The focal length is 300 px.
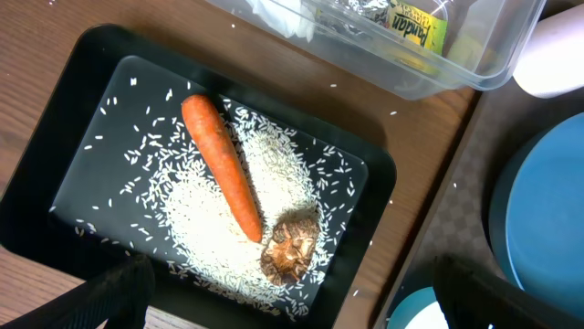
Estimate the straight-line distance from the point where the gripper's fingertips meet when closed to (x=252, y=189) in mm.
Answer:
179

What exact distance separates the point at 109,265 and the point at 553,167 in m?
0.43

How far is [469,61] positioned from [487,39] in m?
0.02

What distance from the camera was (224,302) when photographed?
0.876 feet

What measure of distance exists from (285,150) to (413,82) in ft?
0.40

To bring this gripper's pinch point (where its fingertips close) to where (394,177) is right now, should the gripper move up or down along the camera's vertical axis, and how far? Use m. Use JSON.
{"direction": "up", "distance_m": 0.023}

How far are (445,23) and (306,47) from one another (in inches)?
5.53

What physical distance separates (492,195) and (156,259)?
1.069 ft

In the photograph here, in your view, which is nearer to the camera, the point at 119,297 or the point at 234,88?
the point at 119,297

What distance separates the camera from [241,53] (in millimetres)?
273

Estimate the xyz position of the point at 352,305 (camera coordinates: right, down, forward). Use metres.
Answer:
(0.056, 0.134, 0.281)

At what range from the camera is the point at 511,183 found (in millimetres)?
262

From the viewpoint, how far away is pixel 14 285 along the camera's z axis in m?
0.25

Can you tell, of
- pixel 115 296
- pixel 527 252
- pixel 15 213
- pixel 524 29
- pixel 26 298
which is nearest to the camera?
pixel 115 296

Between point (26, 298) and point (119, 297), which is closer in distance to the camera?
point (119, 297)

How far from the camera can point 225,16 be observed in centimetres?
27.2

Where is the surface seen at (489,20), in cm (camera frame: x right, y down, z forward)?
(15.9, -11.8, 23.9)

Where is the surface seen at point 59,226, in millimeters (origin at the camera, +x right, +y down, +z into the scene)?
(-205, 53, 256)

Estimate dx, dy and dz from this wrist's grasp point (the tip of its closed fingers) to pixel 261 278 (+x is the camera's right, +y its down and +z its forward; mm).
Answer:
(-29, 70, 176)

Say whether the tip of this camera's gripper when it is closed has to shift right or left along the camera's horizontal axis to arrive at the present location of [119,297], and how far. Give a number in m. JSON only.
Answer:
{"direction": "left", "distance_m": 0.045}

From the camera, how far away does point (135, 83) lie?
0.26 metres

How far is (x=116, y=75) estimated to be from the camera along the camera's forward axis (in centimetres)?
26.0

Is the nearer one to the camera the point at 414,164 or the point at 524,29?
the point at 524,29

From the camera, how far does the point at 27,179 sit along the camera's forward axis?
0.23 metres

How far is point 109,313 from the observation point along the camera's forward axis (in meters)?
0.07

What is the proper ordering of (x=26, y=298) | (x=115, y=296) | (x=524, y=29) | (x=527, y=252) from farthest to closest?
(x=527, y=252) → (x=26, y=298) → (x=524, y=29) → (x=115, y=296)

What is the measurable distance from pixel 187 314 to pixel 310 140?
0.18 m
